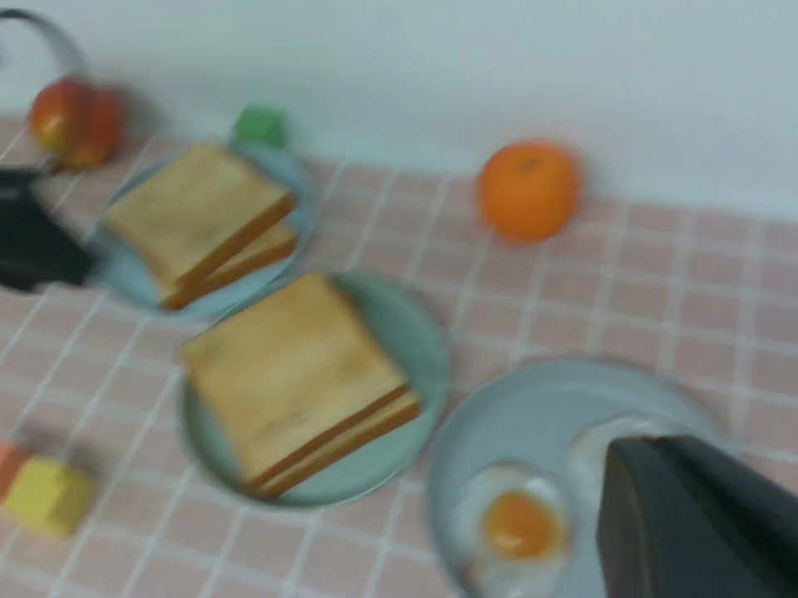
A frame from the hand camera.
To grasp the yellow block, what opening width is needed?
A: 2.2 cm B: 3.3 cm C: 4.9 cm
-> C
